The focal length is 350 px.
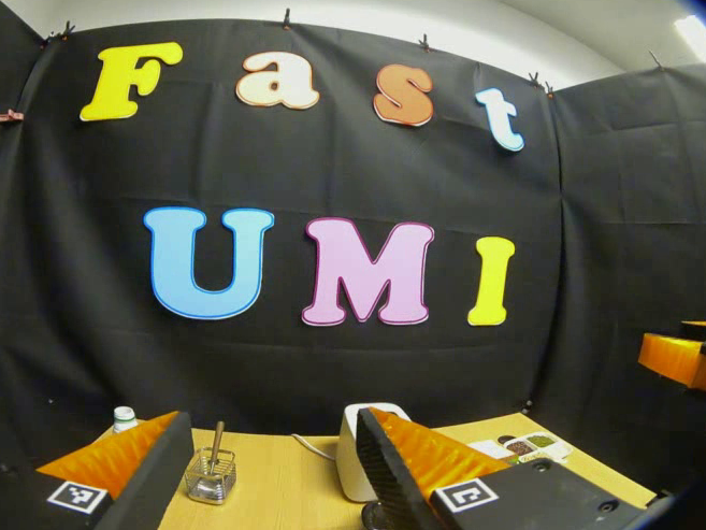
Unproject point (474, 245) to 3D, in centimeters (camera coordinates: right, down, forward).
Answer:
(37.3, -6.4, 101.4)

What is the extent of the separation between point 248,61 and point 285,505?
123.4cm

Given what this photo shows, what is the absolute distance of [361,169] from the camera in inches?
35.99

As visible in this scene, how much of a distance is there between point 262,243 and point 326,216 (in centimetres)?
18.2

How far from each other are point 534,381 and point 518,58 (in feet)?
4.903

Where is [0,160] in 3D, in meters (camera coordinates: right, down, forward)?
(-0.969, -0.344, 0.548)

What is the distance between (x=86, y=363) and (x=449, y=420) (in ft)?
3.724

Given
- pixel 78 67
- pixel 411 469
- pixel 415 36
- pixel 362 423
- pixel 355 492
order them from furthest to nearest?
pixel 415 36
pixel 78 67
pixel 355 492
pixel 362 423
pixel 411 469

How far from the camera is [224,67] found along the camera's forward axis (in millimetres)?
784

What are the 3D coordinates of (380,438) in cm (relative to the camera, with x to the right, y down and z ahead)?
(1.4, 7.4, 11.8)

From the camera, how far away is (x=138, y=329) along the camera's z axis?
2.472 ft

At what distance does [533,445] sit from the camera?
0.658m

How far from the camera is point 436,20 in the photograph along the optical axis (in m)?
1.025

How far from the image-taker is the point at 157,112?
2.431ft

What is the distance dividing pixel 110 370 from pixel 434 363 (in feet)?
3.026

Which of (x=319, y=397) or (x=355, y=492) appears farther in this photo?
(x=319, y=397)

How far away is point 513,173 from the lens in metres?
1.058

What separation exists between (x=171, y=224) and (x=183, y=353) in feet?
1.256

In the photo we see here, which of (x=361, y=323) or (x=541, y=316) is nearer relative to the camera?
(x=361, y=323)

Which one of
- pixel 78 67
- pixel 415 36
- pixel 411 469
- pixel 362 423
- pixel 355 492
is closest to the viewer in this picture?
pixel 411 469

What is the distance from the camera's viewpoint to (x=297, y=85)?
853 millimetres

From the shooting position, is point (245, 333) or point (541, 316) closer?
point (245, 333)

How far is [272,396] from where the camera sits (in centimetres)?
87.6
